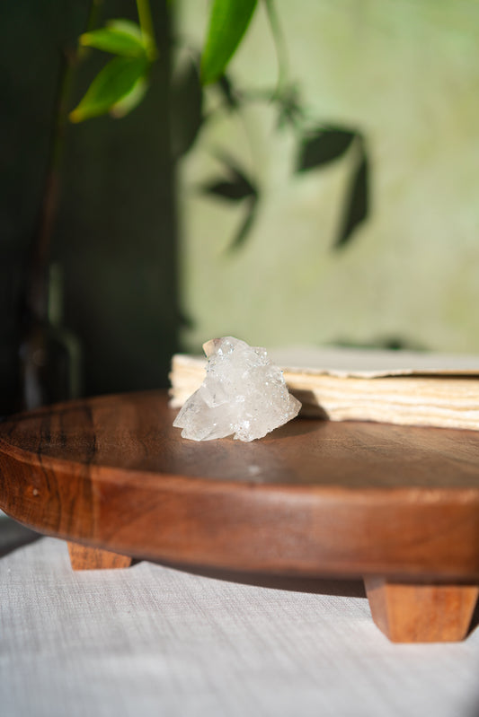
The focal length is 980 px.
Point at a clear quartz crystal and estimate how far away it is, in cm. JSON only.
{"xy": [236, 395], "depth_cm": 39.1}
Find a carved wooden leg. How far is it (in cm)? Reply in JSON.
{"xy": [421, 610], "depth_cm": 33.9}
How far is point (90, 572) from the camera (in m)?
0.412
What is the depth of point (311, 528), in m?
0.309
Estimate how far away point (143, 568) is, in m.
0.415
